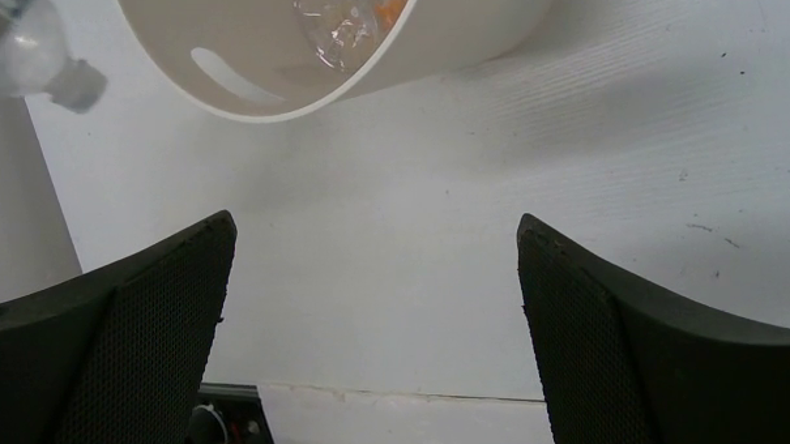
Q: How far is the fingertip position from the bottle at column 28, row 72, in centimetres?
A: 23.6
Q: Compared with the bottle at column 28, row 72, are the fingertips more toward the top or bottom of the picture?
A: bottom
